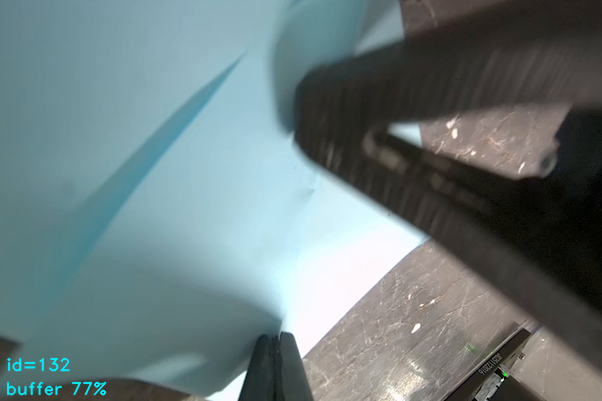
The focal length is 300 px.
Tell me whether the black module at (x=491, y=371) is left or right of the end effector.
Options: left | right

right

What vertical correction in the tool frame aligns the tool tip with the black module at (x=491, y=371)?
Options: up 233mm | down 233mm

down 233mm

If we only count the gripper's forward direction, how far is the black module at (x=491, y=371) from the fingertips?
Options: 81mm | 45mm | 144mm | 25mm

144mm

